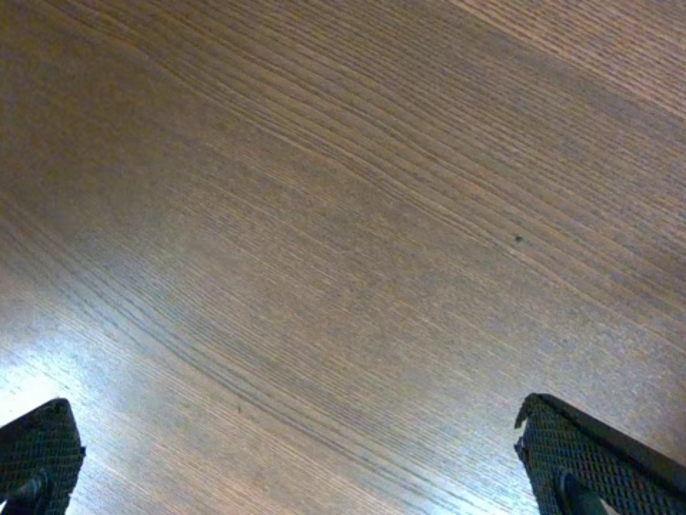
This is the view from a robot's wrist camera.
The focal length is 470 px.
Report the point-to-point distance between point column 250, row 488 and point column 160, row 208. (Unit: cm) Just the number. 20.2
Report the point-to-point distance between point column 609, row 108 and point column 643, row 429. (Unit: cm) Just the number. 18.4
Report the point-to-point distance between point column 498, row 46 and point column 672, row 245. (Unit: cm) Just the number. 14.3
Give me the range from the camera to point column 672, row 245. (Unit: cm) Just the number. 26.5
